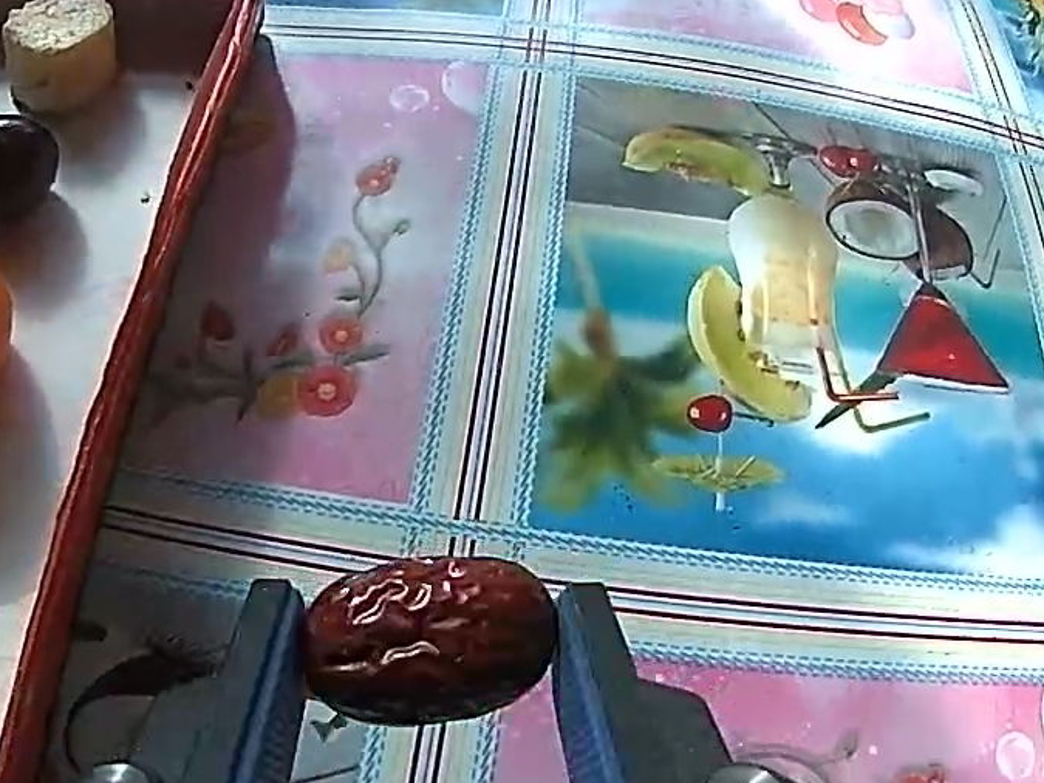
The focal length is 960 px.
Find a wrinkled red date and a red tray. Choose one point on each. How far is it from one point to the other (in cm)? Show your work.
Wrinkled red date: at (430, 661), depth ≈ 10.8 cm
Red tray: at (146, 274), depth ≈ 16.5 cm
Gap in the image plane ≈ 7.2 cm
Depth gap = 16.5 − 10.8 = 5.7 cm
Straight-line distance = √(gap in the image plane² + depth gap²) = √(7.2² + 5.7²) = 9.2 cm
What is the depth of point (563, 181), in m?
0.22
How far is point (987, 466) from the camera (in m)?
0.18
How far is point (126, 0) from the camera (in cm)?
24.0
